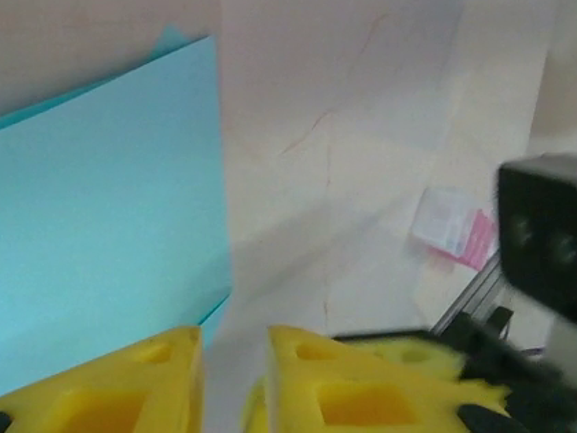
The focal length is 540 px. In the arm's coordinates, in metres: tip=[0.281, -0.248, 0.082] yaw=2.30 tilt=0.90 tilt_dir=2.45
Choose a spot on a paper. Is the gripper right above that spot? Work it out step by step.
Paper: pixel (69, 220)
Where the gripper would land: (26, 243)
Error right in the picture ≈ 0.013 m
Error up in the picture ≈ 0.001 m
Picture right, in the arm's axes = (cos(yaw), sin(yaw)) = (cos(2.30), sin(2.30)) = (-0.666, 0.746)
Picture up, in the arm's axes = (-sin(yaw), cos(yaw)) = (-0.746, -0.666)
Move = error right * picture right + error up * picture up = 0.013 * (-0.666, 0.746) + 0.001 * (-0.746, -0.666) = (-0.009, 0.009) m
Goal = tip + move = (0.281, -0.248) + (-0.009, 0.009) = (0.272, -0.239) m
Distance to move = sqrt((-0.009)^2 + 0.009^2) = 0.013 m
Lined up (within 0.02 m)? 0.013 < 0.02, so yes
